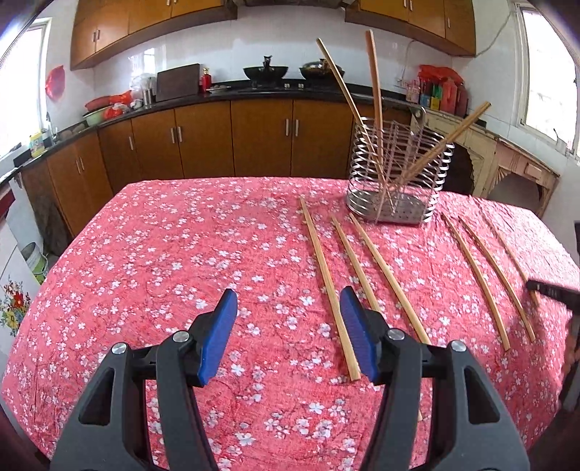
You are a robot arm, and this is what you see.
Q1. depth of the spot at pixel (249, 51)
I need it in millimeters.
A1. The camera is separated from the spot at pixel (249, 51) by 1294 mm.

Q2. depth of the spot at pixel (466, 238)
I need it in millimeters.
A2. The camera is separated from the spot at pixel (466, 238) by 272 mm.

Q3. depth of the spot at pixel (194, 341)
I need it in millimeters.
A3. The camera is separated from the spot at pixel (194, 341) by 72 mm.

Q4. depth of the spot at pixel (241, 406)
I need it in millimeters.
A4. The camera is separated from the spot at pixel (241, 406) by 116 mm.

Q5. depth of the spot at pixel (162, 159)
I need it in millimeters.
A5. The camera is separated from the spot at pixel (162, 159) by 1294 mm.

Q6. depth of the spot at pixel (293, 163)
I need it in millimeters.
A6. The camera is separated from the spot at pixel (293, 163) by 1373 mm.

